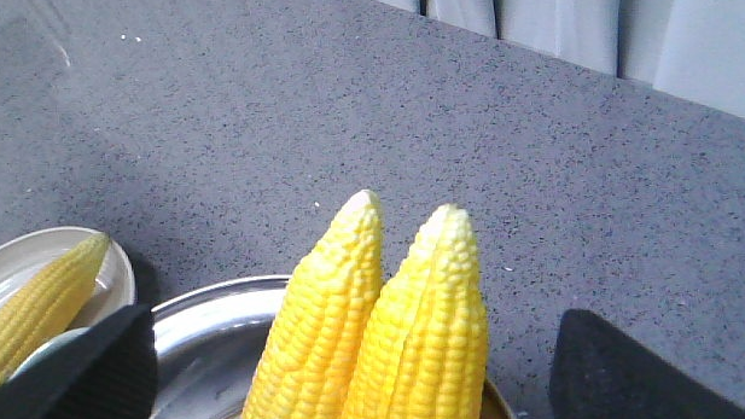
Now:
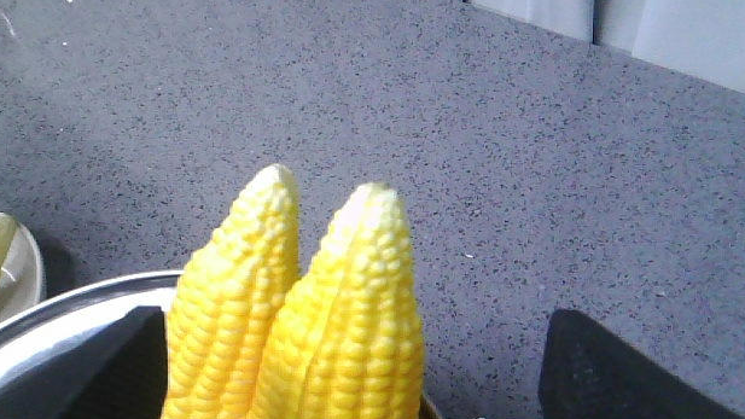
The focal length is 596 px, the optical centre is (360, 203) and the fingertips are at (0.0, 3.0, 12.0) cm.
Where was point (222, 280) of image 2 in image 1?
[328, 279]
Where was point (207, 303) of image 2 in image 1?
[316, 297]
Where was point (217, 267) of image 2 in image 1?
[323, 269]
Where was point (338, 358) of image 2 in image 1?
[427, 334]
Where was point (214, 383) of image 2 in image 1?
[321, 359]
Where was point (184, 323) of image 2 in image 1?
[298, 312]
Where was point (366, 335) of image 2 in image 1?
[447, 317]
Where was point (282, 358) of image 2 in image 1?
[384, 335]
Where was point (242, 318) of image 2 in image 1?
[343, 308]
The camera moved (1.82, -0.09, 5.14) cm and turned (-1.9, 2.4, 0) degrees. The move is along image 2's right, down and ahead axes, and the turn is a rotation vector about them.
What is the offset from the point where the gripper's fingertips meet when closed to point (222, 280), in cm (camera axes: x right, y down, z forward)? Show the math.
Same point in image 1: (328, 279)
Lens distortion: small
With the camera's turn undone = (328, 279) rotated by (1.9, -2.4, 0) degrees = (303, 259)
Parallax in x = 303 - 222 = 81 px
Pixels from centre = 303 - 360 = -57 px
Depth = (focal length * move right - pixels from centre * move ahead) / parallax = (596 * 1.82 - (-57) * 5.14) / 81 = (1084.72 - (-292.98)) / 81 = 1377.7 / 81 = 17.0 cm
Right of the camera = (x - centre x) * depth / focal length = (222 - 360) * 17.0 / 596 = -3.9 cm
Down from the camera = (y - centre y) * depth / focal length = (280 - 203) * 17.0 / 596 = 2.2 cm
Offset = (right, down, depth) - fingertips = (-3.9, 2.2, 17.0) - (0.0, 3.0, 12.0) = (-3.9, -0.8, 5.0) cm
Would the fingertips close on that exact spot? no
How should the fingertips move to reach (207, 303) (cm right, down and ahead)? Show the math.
Same point in image 1: (316, 297)
Lens distortion: small
With the camera's turn undone = (316, 297) rotated by (1.9, -2.4, 0) degrees = (291, 277)
Parallax in x = 291 - 207 = 84 px
Pixels from centre = 291 - 360 = -69 px
Depth = (focal length * move right - pixels from centre * move ahead) / parallax = (596 * 1.82 - (-69) * 5.14) / 84 = (1084.72 - (-354.66)) / 84 = 1439.38 / 84 = 17.1 cm
Right of the camera = (x - centre x) * depth / focal length = (207 - 360) * 17.1 / 596 = -4.4 cm
Down from the camera = (y - centre y) * depth / focal length = (303 - 203) * 17.1 / 596 = 2.9 cm
Offset = (right, down, depth) - fingertips = (-4.4, 2.9, 17.1) - (0.0, 3.0, 12.0) = (-4.4, -0.1, 5.1) cm
Would the fingertips close on that exact spot? no
